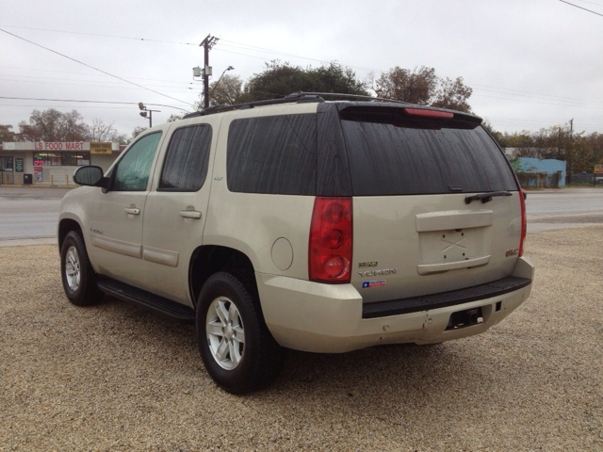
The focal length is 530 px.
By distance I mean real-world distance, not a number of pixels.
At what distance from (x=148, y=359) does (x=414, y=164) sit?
2.51 metres

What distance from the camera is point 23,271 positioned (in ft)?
24.2

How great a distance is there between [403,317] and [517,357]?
1.86 meters

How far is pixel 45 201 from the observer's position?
23984 mm

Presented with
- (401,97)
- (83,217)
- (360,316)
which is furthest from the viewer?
(401,97)

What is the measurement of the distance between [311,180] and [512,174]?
5.88 feet

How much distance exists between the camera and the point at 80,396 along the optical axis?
11.2ft

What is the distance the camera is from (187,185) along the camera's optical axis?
400 cm

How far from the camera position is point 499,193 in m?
3.61

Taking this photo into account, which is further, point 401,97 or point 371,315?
point 401,97

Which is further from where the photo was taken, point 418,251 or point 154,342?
point 154,342

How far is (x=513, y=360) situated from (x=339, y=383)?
60.6 inches

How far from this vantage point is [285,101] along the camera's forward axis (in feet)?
11.8

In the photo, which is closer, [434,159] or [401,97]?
[434,159]

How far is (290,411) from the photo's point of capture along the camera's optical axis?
3.26m

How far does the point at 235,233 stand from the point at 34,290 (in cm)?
406

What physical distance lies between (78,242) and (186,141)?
205 centimetres

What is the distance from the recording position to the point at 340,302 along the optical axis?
2832mm

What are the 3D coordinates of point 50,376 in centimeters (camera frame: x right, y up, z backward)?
(-178, -106, -375)

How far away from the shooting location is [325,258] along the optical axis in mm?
2918

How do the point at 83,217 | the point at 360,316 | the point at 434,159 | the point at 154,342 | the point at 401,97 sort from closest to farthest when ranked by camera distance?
the point at 360,316
the point at 434,159
the point at 154,342
the point at 83,217
the point at 401,97

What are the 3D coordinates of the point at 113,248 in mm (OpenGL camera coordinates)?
(-1705, -201, -4805)

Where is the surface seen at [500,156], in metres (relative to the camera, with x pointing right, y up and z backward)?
(1.50, 0.52, -3.98)
